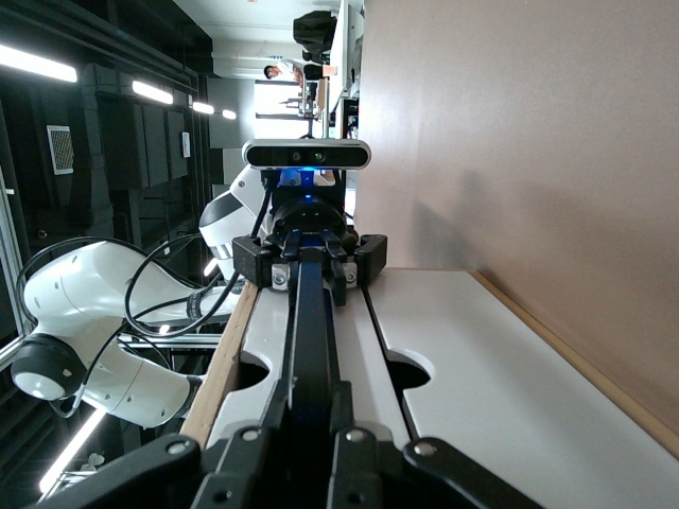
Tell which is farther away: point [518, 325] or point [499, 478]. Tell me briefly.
Point [518, 325], I'd say.

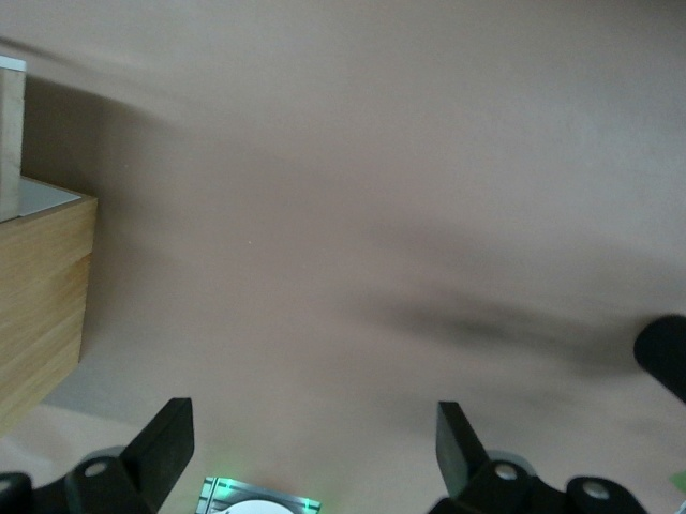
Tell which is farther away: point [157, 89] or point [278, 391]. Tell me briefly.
Point [278, 391], I'd say.

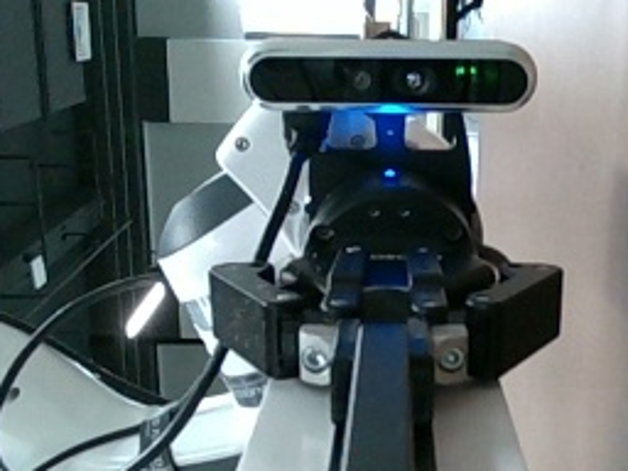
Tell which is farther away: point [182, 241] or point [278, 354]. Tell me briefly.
Point [182, 241], I'd say.

